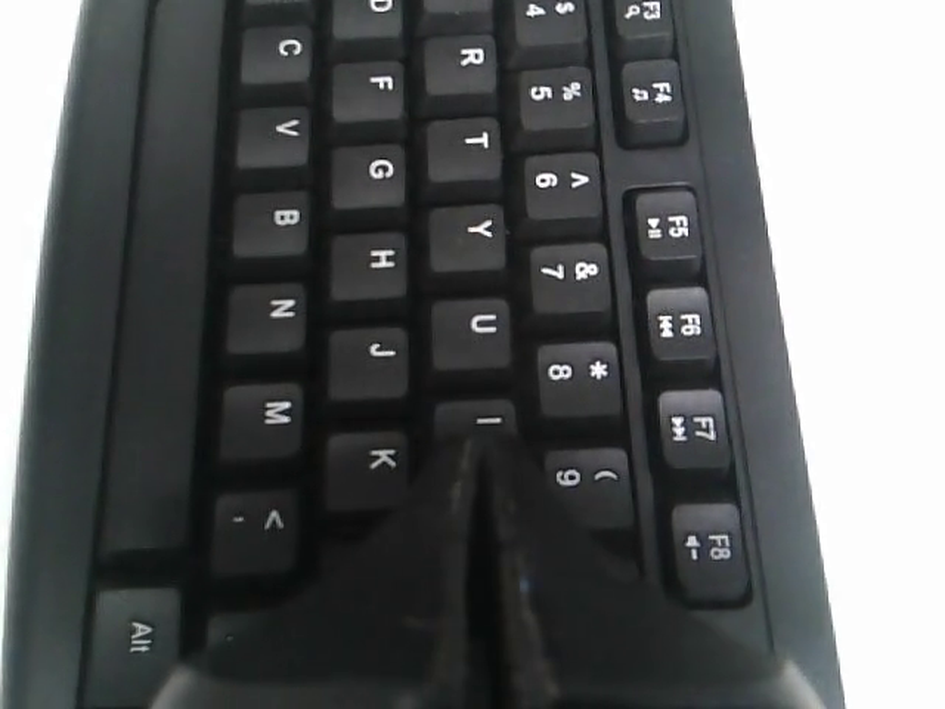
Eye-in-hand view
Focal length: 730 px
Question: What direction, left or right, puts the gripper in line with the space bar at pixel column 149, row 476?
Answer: left

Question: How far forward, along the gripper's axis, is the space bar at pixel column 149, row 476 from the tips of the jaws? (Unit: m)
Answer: about 0.012 metres

